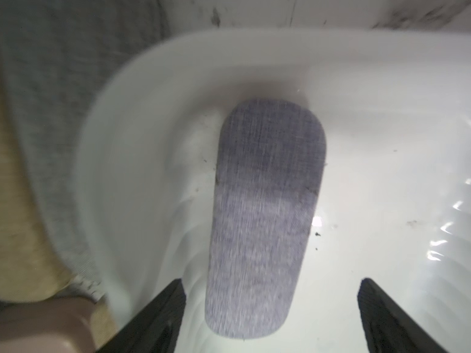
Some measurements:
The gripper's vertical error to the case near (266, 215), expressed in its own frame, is 2.1cm up.
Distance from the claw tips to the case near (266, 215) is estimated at 3.2cm.
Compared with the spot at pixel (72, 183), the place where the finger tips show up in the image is lower.
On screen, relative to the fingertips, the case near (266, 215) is higher.
